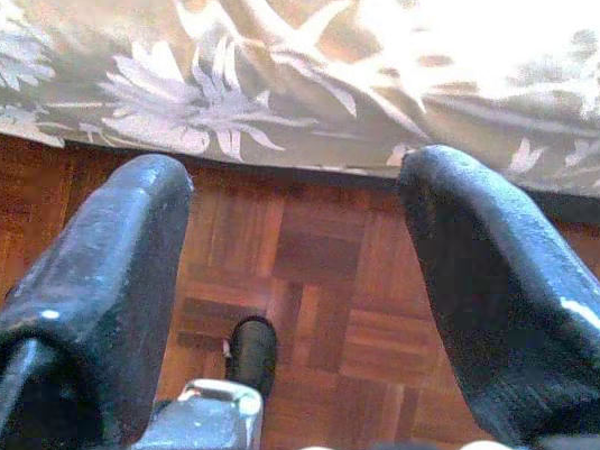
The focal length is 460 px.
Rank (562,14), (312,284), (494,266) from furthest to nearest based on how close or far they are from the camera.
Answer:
1. (312,284)
2. (562,14)
3. (494,266)

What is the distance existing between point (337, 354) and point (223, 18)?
538mm

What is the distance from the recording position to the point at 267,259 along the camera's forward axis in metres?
0.691

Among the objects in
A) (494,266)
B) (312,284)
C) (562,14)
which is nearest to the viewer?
(494,266)

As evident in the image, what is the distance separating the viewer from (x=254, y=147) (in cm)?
44.1

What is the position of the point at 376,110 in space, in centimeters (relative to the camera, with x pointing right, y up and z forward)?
(5.6, 8.4, 33.4)

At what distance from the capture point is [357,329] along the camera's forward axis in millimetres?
692

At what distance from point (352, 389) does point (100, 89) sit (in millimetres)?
552

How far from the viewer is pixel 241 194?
27.23 inches

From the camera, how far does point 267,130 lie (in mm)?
397

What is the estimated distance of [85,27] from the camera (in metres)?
0.289

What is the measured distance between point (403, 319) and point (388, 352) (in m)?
0.057

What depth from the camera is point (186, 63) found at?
303 millimetres

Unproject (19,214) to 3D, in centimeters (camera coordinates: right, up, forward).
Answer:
(-44.2, 1.6, 69.1)

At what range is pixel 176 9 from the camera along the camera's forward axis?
274mm

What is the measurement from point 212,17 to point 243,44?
0.080 ft

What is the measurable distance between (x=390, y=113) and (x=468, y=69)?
0.064m

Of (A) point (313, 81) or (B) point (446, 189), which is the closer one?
(B) point (446, 189)

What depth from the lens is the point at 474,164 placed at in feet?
0.263

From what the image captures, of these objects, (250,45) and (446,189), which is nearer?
(446,189)

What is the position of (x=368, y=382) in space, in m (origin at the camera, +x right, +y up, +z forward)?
(0.105, -0.245, 0.690)

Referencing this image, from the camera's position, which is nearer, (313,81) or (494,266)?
(494,266)

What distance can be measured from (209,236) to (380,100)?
43.2 cm
